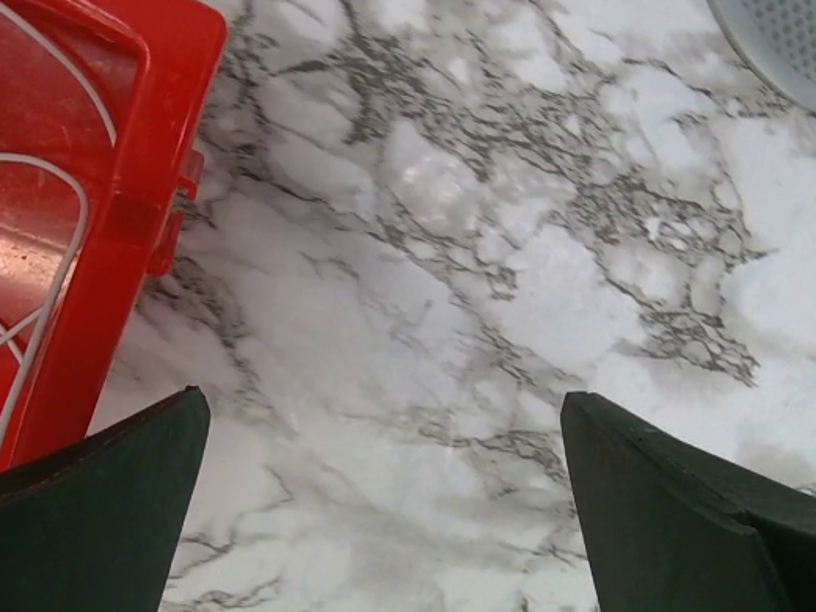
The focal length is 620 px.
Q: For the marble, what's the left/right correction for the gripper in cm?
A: 3.6 cm to the right.
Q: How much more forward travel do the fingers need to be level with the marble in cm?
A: Roughly 8.1 cm.
